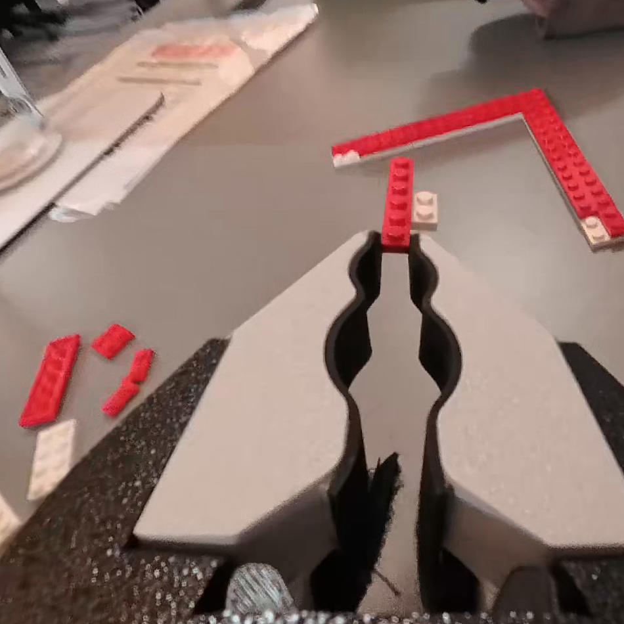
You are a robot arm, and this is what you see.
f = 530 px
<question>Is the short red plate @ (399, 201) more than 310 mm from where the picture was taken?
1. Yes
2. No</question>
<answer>2</answer>
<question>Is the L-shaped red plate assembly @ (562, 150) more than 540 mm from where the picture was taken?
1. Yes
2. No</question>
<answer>2</answer>
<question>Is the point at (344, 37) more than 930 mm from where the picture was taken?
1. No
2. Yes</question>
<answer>1</answer>
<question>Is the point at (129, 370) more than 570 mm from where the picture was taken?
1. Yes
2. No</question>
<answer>2</answer>
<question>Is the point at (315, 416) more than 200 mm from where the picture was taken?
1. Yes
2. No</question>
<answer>2</answer>
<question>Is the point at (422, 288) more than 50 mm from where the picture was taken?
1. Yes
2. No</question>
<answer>1</answer>
